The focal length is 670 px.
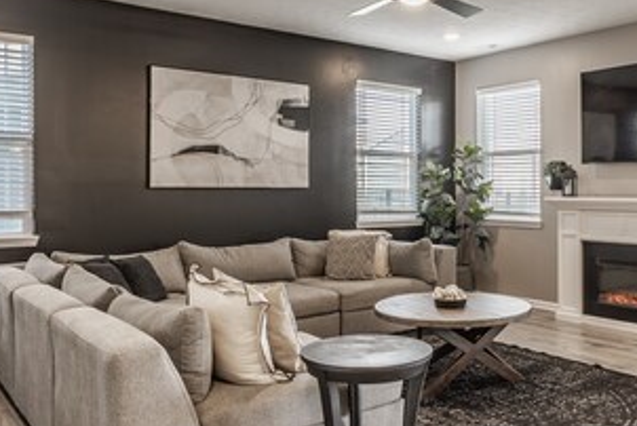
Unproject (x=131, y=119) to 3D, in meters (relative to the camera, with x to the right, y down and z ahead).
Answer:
(-1.42, -0.74, 5.46)

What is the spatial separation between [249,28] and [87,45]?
1.40 meters

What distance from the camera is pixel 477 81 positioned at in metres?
7.13

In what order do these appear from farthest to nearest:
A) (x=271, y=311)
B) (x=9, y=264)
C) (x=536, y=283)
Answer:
(x=536, y=283) > (x=9, y=264) > (x=271, y=311)

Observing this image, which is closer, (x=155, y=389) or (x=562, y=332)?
(x=155, y=389)

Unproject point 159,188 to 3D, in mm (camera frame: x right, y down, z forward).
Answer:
(-1246, -202, 5608)

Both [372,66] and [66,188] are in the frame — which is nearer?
[66,188]

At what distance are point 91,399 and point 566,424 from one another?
2291mm

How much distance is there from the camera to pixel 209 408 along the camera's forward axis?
2557 millimetres

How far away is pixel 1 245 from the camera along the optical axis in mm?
5024

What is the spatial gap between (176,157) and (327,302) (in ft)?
5.77

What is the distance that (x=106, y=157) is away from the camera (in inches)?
212

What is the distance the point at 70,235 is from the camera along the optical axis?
207 inches

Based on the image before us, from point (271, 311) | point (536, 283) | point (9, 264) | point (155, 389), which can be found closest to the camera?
point (155, 389)

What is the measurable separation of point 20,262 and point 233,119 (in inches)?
77.5

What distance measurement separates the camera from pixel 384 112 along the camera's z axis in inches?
271

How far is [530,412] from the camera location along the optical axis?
11.8 feet

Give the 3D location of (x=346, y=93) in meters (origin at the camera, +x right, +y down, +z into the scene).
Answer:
(0.30, -1.18, 6.60)

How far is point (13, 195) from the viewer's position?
5.07 meters

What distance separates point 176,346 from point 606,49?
192 inches

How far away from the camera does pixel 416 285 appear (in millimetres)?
5579

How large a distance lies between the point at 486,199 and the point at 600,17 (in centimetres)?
224
